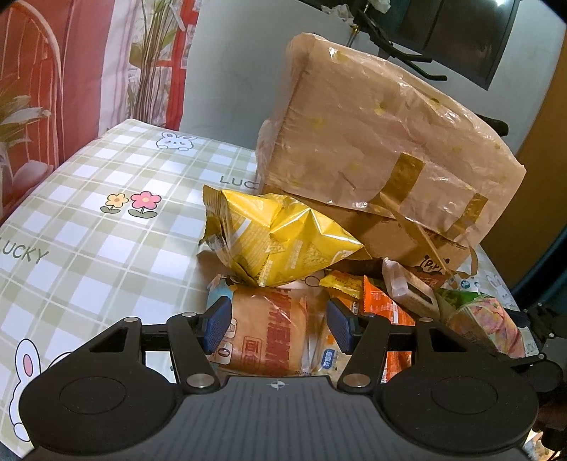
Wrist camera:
How far away from the viewer does the surface at (301, 357) sit?
17.9 centimeters.
Estimate the camera's range to the surface at (454, 180).
21.6 centimeters.
Please give distance of the surface at (122, 95) from the surface at (79, 332).
50.7 centimeters.
How far is the surface at (230, 139) to the surface at (117, 98)?
93.4 centimeters.
the depth at the surface at (79, 332)?
16.8 centimeters.
Which is at a greater distance from the camera, the surface at (139, 97) or the surface at (122, 95)?
The surface at (139, 97).
is the surface at (230, 139) nearer to camera compared to the surface at (117, 98)
No.
